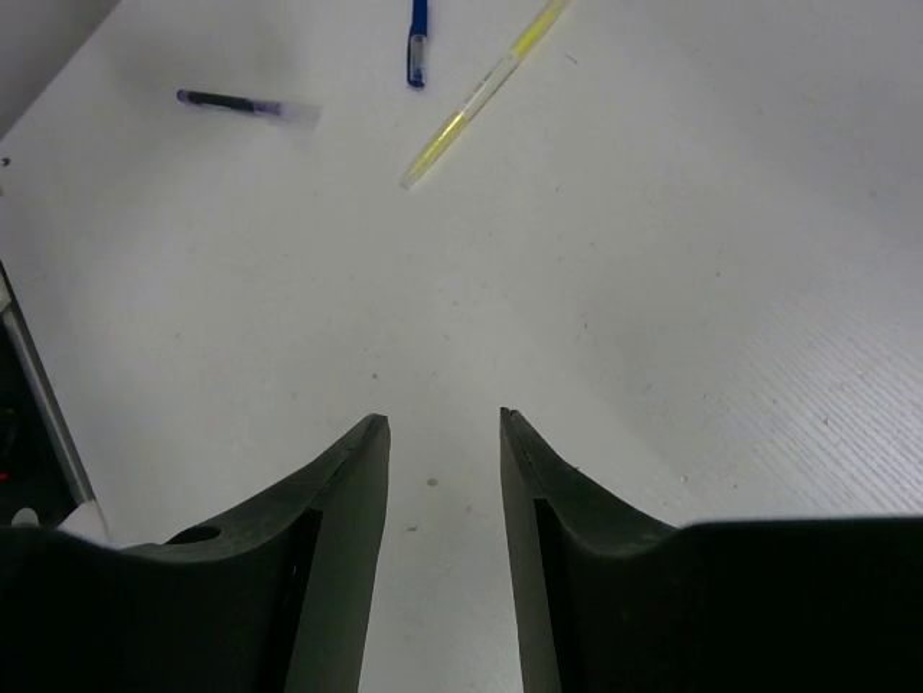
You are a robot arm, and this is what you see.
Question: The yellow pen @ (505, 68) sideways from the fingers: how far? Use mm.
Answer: Right 31 mm.

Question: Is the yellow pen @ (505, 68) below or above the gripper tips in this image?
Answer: Above.

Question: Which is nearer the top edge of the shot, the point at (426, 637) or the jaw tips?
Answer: The jaw tips.

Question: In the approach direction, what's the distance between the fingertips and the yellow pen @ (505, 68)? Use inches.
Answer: 10.5 in.

